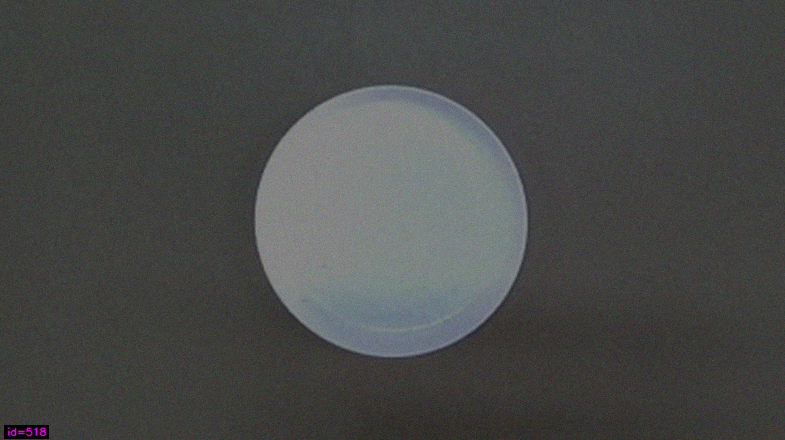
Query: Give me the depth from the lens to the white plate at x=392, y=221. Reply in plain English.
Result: 57 cm.
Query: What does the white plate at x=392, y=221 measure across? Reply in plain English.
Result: 19 cm or so.
